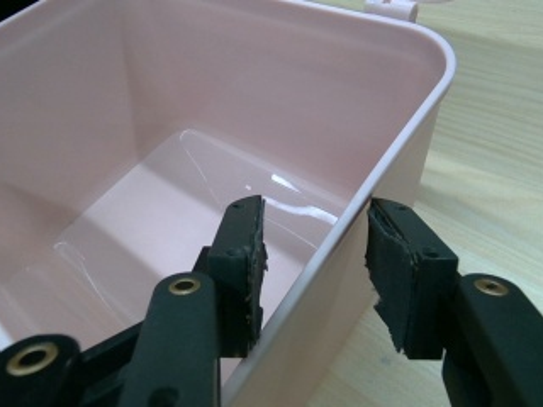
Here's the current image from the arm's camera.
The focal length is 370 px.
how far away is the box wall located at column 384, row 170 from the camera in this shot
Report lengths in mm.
Roughly 92 millimetres.
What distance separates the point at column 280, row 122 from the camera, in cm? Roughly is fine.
That's 24 centimetres.
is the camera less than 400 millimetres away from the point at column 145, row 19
Yep.
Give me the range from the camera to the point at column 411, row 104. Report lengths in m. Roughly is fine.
Depth: 0.17 metres.
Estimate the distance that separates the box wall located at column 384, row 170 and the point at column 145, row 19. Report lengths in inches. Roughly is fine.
About 8 inches apart.
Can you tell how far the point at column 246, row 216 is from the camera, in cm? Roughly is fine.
Looks like 9 centimetres.
